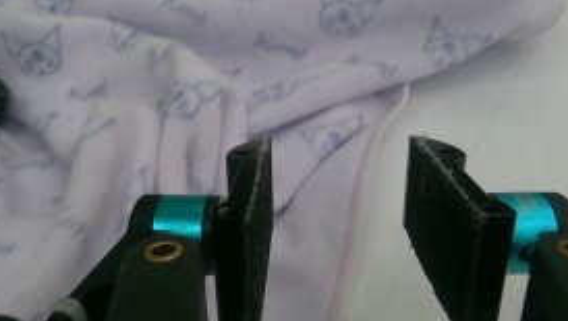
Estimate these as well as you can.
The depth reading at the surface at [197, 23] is 22.5 centimetres.
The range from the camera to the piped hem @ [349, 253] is 17.1 centimetres.
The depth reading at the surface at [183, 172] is 18.7 centimetres.
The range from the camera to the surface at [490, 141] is 19.5 centimetres.
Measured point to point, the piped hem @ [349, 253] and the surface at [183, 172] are 7.4 centimetres apart.
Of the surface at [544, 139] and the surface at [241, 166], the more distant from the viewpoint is the surface at [544, 139].
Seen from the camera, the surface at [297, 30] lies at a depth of 21.9 centimetres.
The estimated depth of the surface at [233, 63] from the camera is 22.7 centimetres.
